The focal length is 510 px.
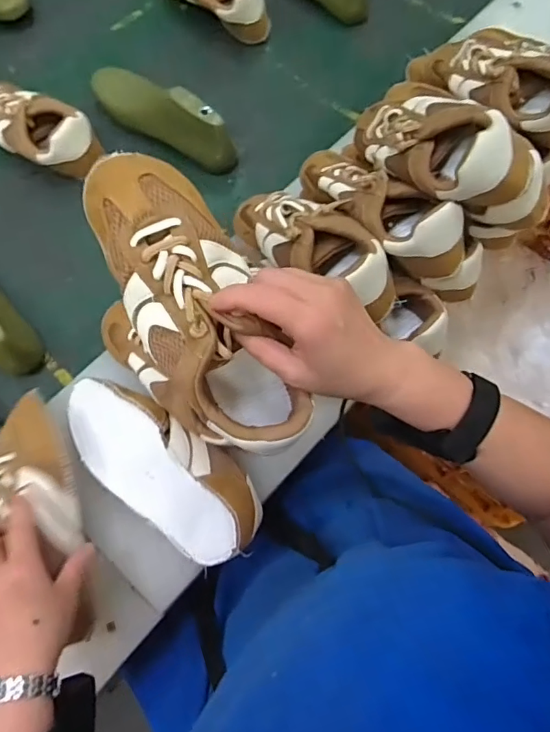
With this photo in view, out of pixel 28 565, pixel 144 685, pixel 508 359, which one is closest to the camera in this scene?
pixel 28 565

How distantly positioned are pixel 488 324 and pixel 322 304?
708mm

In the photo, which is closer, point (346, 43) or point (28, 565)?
point (28, 565)

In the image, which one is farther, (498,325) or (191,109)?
(498,325)

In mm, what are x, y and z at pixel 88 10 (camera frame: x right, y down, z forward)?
(-303, -579, 826)

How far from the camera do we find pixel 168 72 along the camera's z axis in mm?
780

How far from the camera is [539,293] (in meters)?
0.938

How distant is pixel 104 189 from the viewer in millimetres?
341

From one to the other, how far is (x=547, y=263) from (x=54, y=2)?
1.007m

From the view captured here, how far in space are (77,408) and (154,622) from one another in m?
0.225

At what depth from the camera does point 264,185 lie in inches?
26.70

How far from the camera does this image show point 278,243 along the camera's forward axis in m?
0.525

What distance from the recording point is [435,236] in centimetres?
48.0

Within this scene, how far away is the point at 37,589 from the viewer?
38.1 centimetres

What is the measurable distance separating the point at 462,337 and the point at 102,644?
751mm

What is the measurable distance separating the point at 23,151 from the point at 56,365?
11.66 inches

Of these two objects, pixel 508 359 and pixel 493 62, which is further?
pixel 508 359

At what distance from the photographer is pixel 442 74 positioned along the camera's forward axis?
2.018 ft

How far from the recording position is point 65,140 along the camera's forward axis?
0.648 m

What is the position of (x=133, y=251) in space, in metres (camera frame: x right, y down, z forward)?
(-0.092, -0.074, 0.328)

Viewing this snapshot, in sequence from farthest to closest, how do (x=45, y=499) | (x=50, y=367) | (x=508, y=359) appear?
(x=508, y=359) > (x=50, y=367) > (x=45, y=499)

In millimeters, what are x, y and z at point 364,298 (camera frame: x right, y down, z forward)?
(82, -62, 467)

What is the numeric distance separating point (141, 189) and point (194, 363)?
12.4cm
